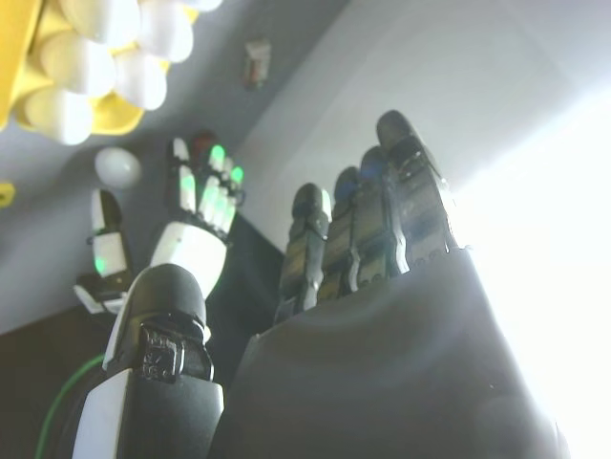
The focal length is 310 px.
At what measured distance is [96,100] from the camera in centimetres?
23.6

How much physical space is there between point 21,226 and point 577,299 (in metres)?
0.579

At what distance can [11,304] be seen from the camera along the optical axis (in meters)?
0.375

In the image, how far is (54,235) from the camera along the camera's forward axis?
0.335m

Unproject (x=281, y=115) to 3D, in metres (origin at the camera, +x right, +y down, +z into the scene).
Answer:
(-0.056, -0.162, 0.410)

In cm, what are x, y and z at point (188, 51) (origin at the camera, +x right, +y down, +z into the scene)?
(-9.2, -12.7, 21.0)

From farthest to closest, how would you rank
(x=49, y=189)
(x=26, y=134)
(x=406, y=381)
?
(x=49, y=189), (x=26, y=134), (x=406, y=381)

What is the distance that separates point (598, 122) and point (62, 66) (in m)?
0.410

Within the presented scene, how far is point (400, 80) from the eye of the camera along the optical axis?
333 millimetres

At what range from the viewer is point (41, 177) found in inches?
10.52

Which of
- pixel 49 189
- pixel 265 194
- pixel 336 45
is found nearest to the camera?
pixel 49 189

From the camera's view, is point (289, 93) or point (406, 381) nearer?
point (406, 381)

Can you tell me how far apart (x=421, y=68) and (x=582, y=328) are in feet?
1.119

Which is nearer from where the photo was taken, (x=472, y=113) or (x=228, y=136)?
(x=472, y=113)

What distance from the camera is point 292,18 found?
0.316 meters

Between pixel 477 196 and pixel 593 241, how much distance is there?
118 mm

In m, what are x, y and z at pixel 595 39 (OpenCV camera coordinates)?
(0.230, -0.167, 0.253)

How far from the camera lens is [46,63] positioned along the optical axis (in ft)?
0.590

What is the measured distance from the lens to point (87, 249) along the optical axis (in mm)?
393

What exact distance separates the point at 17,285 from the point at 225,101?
324mm

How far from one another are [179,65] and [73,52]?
0.356ft

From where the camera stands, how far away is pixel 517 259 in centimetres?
34.4

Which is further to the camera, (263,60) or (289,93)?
(289,93)
